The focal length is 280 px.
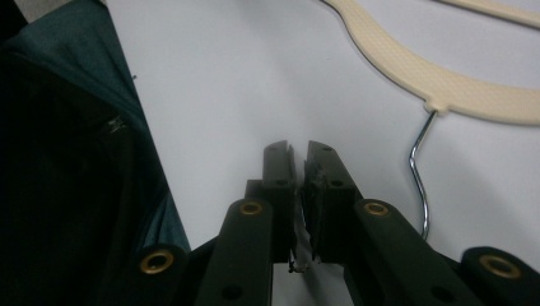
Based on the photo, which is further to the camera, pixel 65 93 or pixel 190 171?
pixel 65 93

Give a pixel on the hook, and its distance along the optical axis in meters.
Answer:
(413, 161), 0.111 meters

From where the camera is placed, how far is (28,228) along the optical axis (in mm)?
139

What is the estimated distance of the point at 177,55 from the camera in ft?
0.497

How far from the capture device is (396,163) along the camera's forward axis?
11.2 cm

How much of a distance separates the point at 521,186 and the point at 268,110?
0.341 ft

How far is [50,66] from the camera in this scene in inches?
8.46

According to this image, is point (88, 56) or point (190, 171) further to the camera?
point (88, 56)

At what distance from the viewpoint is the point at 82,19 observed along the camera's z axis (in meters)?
0.226

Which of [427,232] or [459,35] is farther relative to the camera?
[459,35]

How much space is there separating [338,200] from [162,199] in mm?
148

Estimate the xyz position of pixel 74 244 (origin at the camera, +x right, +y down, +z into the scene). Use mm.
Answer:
(-107, 50, 150)

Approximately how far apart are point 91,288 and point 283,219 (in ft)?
0.454

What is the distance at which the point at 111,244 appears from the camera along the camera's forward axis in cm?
16.5

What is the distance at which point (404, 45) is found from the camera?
0.138 metres

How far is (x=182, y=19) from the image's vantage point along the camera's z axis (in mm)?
164

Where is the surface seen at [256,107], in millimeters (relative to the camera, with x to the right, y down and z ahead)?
(-6, -21, 131)

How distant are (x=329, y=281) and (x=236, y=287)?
0.149 ft
